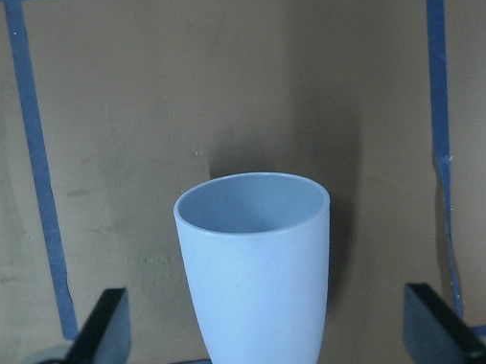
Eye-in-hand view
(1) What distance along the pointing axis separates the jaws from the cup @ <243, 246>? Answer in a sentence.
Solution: Only counting the approach direction, the cup @ <243, 246> is forward of the fingertip plane by 3.4 cm.
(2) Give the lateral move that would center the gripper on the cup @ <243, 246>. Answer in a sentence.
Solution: The side-to-side move that centers the gripper on the cup @ <243, 246> is 0.6 cm left.
